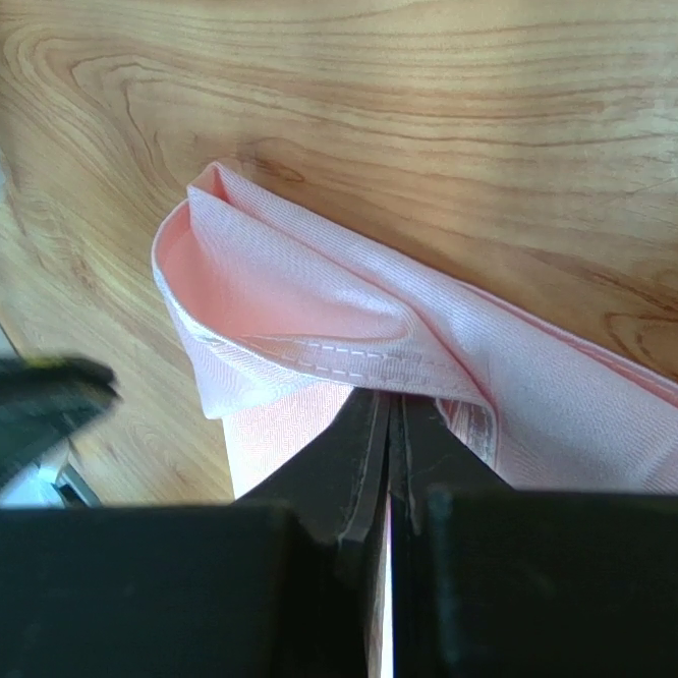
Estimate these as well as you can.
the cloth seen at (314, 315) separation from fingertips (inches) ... 1
